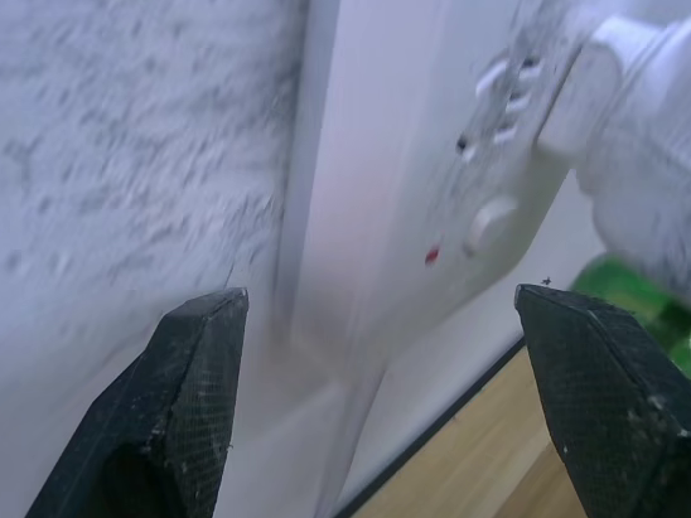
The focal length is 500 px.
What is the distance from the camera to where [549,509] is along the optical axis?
0.29 meters

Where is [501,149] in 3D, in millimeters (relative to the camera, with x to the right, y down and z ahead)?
(33, -23, 105)

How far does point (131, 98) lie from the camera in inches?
2.89

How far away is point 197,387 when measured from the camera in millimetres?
70

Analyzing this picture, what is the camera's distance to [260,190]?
0.10 metres

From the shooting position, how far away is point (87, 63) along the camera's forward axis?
0.07 m

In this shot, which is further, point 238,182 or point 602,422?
point 238,182

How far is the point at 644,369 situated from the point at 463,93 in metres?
0.05

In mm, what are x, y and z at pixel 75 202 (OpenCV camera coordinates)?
(-42, -9, 76)

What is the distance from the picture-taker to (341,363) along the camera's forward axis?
0.12m

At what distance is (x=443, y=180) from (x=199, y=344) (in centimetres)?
5.7

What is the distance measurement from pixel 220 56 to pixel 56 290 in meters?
0.05

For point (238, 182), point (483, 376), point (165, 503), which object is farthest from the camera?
point (483, 376)

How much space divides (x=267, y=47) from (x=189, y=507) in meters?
0.07

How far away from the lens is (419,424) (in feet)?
0.99

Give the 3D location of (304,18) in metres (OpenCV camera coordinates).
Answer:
(-0.007, -0.041, 0.084)

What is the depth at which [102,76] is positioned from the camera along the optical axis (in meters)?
0.07

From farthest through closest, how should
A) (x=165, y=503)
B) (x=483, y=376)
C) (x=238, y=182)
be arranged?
(x=483, y=376)
(x=238, y=182)
(x=165, y=503)

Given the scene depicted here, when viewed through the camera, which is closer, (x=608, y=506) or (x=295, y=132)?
(x=608, y=506)

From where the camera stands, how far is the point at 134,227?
3.35 inches

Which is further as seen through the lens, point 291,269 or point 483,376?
point 483,376

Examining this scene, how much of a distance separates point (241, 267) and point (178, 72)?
0.04 metres
